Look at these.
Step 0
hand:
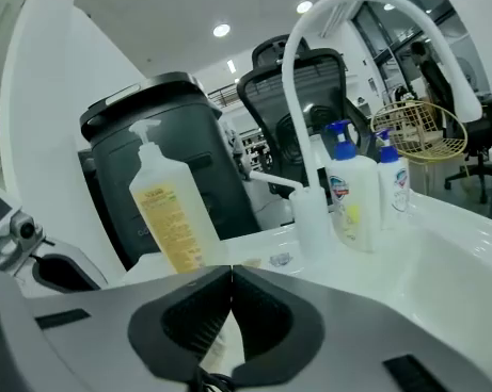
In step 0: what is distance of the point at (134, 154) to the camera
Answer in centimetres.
46.1
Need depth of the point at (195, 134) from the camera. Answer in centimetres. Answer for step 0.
50.5
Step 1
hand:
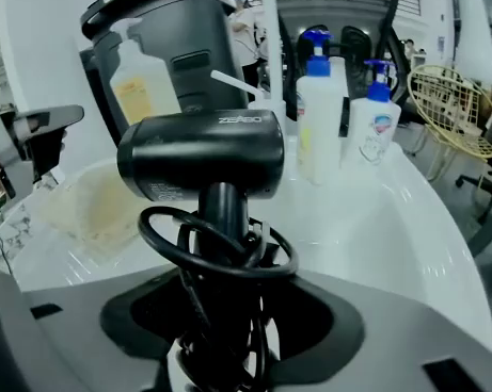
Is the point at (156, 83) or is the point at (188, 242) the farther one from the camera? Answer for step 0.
point at (156, 83)
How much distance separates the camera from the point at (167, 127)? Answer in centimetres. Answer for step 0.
47.4
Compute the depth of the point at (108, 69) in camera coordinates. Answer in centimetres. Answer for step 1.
36.0
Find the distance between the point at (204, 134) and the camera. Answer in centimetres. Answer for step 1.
9.4
